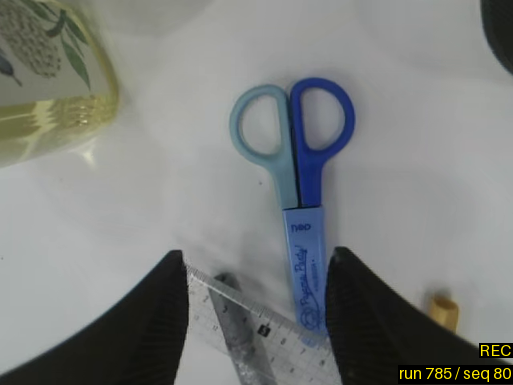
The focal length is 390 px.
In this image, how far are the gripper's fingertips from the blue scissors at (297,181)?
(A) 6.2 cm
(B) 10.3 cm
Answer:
(A)
